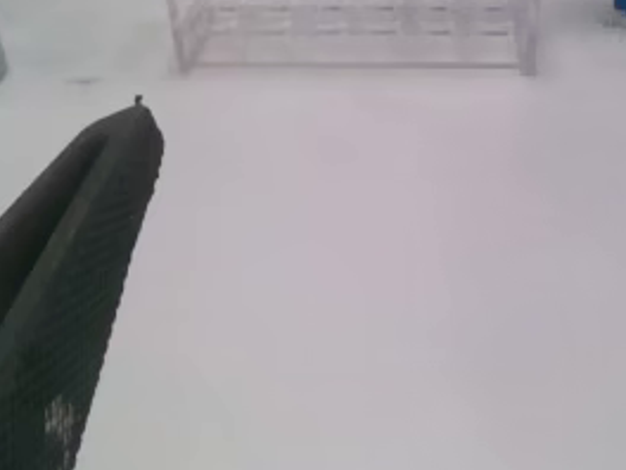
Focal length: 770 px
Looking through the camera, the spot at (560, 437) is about 0.29 m away.
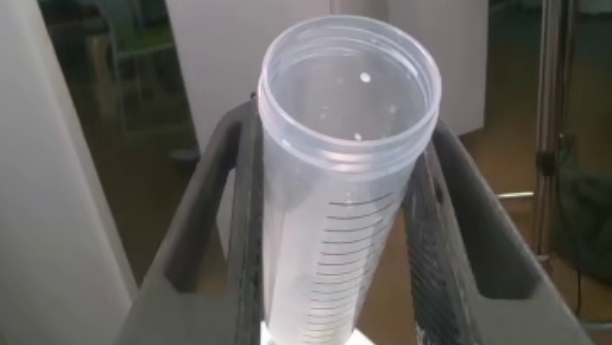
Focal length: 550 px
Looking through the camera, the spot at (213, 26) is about 1.26 m away.
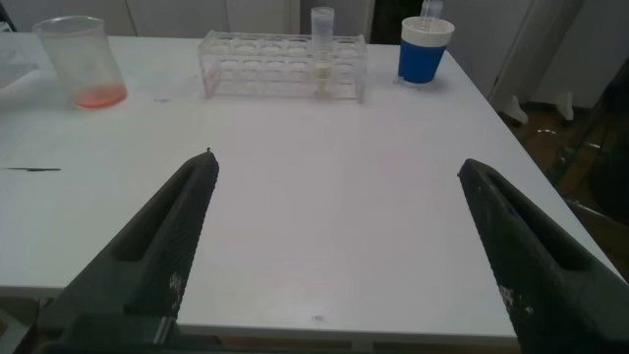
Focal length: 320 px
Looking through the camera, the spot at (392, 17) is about 1.68 m away.
